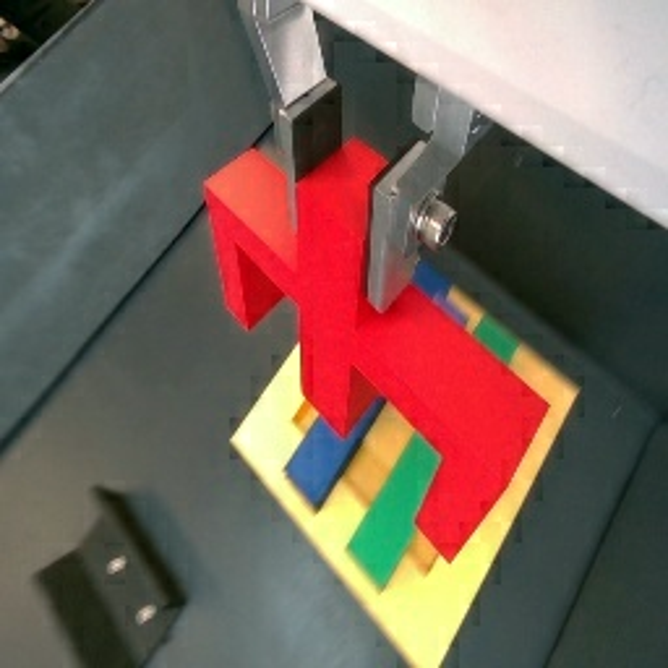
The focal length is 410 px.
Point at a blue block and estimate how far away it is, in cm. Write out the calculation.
Position in the image: (324, 455)
Opposite edges: (312, 430), (351, 455)
Size in the image = √((351 − 312)² + (455 − 430)²) = 46 px
Real size ≈ 3.8 cm
Depth = focal length × real size ÷ size in the image = 410 × 3.8 ÷ 46 = 33.9 cm
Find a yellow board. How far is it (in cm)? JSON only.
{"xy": [426, 601], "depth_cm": 32.9}
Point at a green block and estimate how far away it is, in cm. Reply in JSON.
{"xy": [379, 544], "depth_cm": 32.2}
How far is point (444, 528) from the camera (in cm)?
16.0
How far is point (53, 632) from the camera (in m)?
0.41
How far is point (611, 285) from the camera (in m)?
0.36
